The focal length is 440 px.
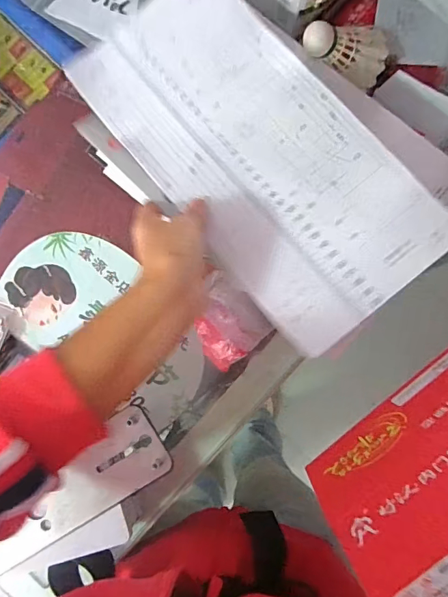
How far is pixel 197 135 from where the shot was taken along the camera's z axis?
1.269 ft

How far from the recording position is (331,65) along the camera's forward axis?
43.0 centimetres

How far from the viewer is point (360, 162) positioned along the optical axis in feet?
1.217

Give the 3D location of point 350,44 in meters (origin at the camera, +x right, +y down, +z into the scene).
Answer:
(0.115, -0.231, 0.428)

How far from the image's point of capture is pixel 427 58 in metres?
0.462

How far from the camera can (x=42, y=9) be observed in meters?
0.450

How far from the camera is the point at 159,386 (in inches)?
15.98

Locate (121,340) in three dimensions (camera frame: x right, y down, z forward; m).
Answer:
(-0.065, 0.027, 0.274)

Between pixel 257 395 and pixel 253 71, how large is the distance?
0.285 m

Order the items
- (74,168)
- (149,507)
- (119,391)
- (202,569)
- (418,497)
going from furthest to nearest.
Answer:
(74,168) > (149,507) > (202,569) > (119,391) > (418,497)

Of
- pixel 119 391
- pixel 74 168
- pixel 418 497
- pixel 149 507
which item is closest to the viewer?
pixel 418 497

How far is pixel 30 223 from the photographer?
1.790ft

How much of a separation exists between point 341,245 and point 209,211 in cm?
10.9

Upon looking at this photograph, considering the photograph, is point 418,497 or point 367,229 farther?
point 367,229

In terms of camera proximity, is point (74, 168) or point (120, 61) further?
point (74, 168)

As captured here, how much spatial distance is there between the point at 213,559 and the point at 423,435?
20.9 cm

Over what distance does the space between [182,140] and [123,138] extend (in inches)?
2.00

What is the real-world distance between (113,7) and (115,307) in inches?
13.12

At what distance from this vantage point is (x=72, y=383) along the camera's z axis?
255 millimetres

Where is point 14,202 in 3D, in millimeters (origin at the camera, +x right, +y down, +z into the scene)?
(-266, -120, 557)

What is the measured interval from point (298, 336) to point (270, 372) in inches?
3.33

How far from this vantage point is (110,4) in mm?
447

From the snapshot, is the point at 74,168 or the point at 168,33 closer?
the point at 168,33
